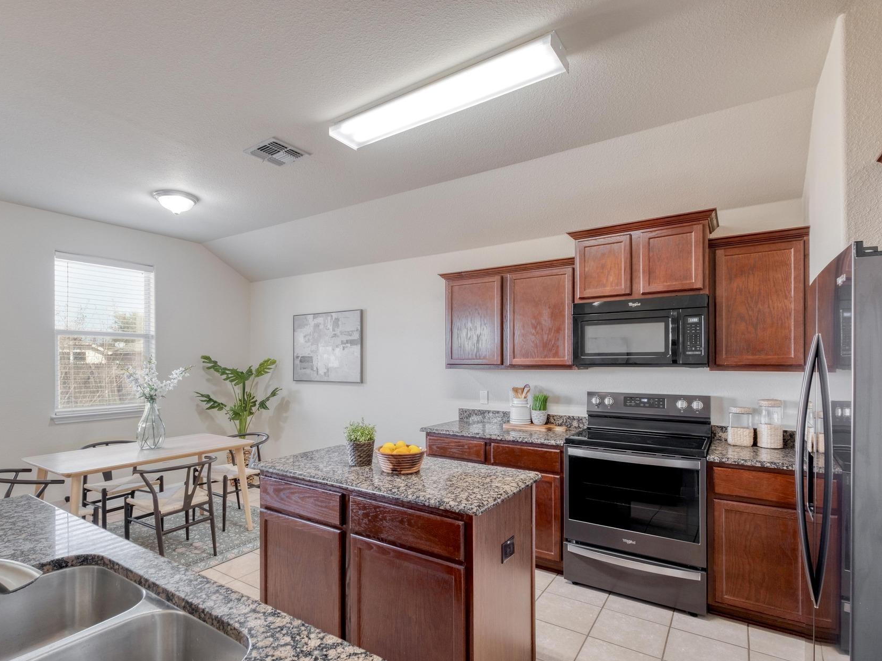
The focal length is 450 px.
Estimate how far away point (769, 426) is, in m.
2.691
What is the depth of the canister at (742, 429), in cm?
283.4
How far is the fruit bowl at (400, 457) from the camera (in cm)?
217.8
